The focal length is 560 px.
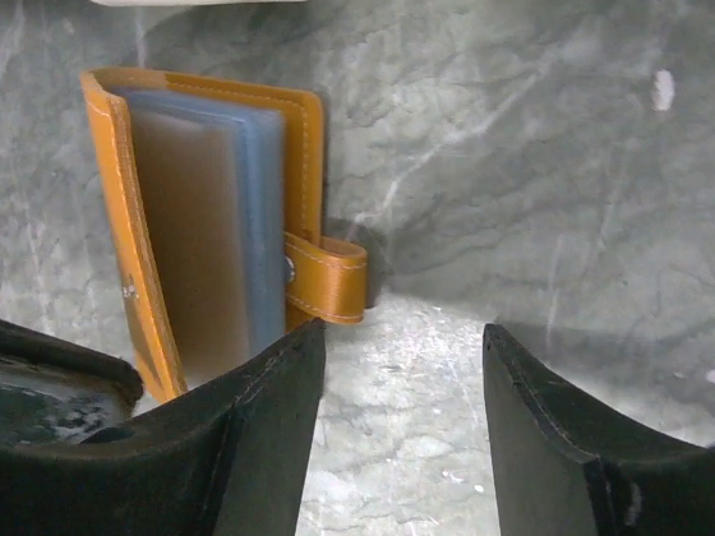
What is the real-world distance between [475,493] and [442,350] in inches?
1.94

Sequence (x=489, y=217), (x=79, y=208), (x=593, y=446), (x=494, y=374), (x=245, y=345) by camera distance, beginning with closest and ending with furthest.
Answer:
(x=593, y=446)
(x=494, y=374)
(x=489, y=217)
(x=245, y=345)
(x=79, y=208)

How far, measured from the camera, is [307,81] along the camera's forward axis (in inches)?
6.11

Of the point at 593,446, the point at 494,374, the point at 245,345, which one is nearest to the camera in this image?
the point at 593,446

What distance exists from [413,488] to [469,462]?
0.026m

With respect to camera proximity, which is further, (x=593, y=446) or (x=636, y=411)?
(x=636, y=411)

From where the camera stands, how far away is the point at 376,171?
15.3cm

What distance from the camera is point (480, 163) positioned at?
136 mm

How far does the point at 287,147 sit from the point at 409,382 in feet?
0.257

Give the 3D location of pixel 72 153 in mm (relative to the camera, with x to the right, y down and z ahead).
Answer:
(-105, -43, 218)

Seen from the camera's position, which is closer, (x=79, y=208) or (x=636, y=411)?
(x=636, y=411)

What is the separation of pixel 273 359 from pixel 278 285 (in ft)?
0.178

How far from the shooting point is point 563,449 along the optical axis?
6.4cm

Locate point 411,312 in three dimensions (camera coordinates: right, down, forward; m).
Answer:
(0.016, 0.013, 0.161)

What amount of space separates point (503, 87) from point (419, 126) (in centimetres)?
2.4

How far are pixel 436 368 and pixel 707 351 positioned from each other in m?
0.073

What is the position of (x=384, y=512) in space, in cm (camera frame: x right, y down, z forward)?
(1.0, 8.5, 19.4)

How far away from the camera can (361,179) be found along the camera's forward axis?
0.156 m

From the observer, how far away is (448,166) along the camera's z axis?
14.1 centimetres

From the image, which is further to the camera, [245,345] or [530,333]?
[245,345]

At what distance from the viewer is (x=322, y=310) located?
0.544ft

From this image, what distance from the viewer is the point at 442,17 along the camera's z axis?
0.130m

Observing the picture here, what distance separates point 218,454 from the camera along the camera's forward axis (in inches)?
3.04
